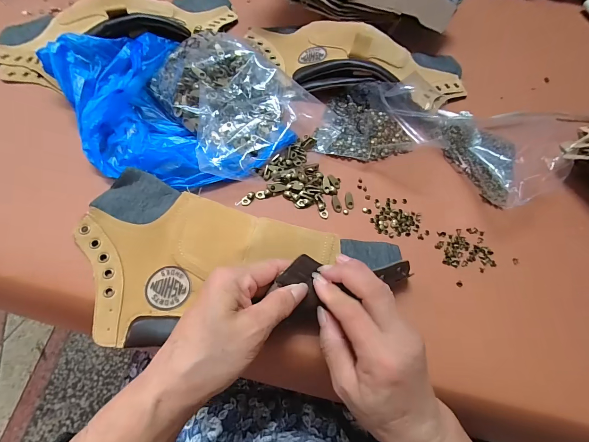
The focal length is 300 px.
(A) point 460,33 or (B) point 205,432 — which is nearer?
(B) point 205,432

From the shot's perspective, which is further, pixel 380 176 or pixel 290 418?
pixel 290 418

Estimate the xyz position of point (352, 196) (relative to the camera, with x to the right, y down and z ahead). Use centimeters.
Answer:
(6.5, -2.8, 33.1)

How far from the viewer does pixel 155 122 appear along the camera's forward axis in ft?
1.13

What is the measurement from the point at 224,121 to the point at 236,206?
11.1 centimetres

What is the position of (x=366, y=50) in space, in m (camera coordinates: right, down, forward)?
(0.092, -0.219, 0.380)

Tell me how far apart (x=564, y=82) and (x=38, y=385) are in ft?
5.05

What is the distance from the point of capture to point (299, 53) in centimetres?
40.8

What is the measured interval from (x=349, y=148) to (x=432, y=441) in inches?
11.20

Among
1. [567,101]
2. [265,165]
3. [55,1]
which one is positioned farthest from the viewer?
[567,101]

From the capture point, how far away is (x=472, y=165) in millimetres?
361

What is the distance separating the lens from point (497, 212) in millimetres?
344

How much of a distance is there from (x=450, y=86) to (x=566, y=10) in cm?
36.6

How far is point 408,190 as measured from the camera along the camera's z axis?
34.3 centimetres

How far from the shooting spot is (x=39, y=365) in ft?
2.99

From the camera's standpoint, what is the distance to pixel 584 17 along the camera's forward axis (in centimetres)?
51.6

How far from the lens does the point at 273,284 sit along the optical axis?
0.727ft

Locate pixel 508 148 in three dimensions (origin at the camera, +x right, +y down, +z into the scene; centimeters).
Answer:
(26.1, -8.9, 36.1)

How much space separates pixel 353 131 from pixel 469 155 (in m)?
0.15

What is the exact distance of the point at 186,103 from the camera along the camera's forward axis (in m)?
0.34

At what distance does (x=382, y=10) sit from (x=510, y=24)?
0.40 m

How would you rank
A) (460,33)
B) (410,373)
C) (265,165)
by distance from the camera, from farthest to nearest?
1. (460,33)
2. (265,165)
3. (410,373)

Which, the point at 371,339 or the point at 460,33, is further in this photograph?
the point at 460,33
